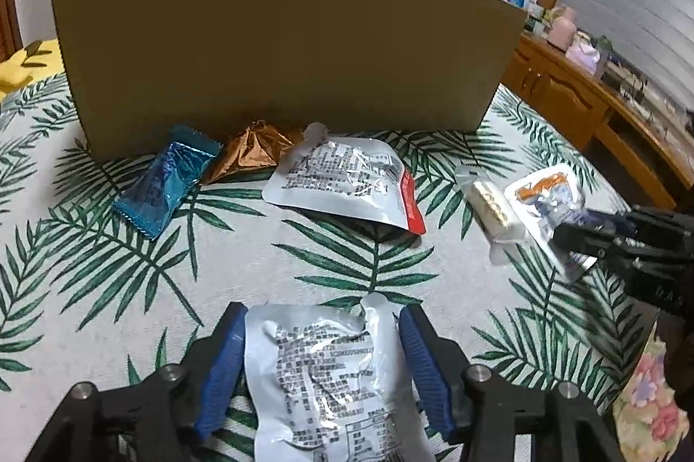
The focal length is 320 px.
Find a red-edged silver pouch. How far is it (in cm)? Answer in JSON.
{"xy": [338, 178], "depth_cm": 16.5}
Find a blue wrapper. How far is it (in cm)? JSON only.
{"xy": [166, 184], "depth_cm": 15.2}
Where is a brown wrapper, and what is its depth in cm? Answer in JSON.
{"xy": [250, 152], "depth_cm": 17.6}
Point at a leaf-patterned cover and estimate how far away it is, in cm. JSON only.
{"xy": [57, 299], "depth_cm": 11.1}
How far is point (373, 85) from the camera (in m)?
0.192
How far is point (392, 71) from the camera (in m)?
0.186
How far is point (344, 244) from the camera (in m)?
0.158
